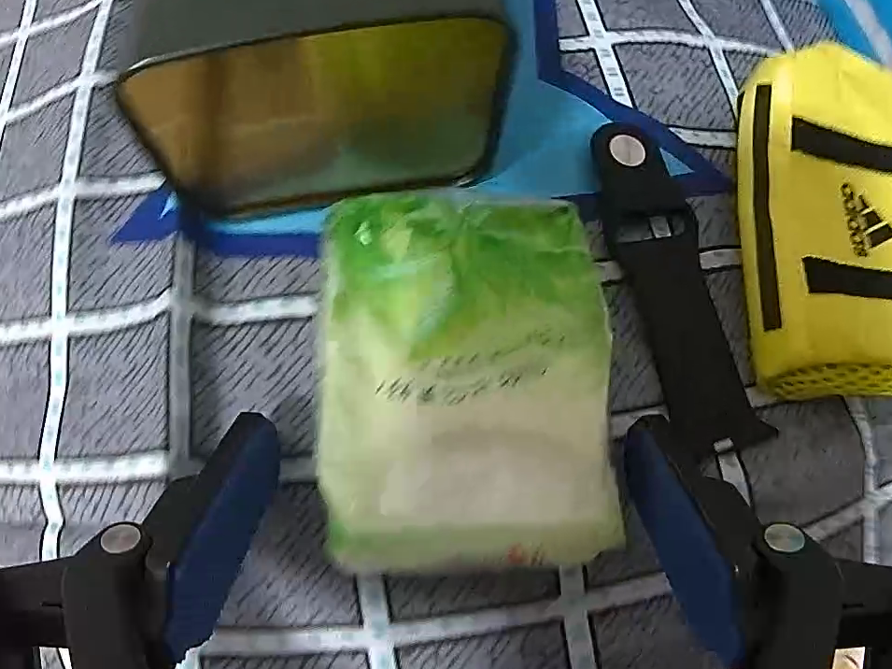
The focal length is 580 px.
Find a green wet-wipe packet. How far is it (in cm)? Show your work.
Pixel: (463, 334)
Edges: (319, 387), (608, 372)
Size in the image = sqrt((608 - 319)^2 + (387 - 372)^2) = 289 px
Actual size ≈ 5.5 cm
Depth = focal length * actual size / size in the image = 580 * 5.5 / 289 = 11.0 cm
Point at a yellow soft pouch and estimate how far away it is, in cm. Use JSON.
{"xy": [853, 262], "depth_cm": 12.4}
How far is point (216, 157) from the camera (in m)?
0.12
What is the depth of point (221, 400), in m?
0.12
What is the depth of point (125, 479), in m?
0.11
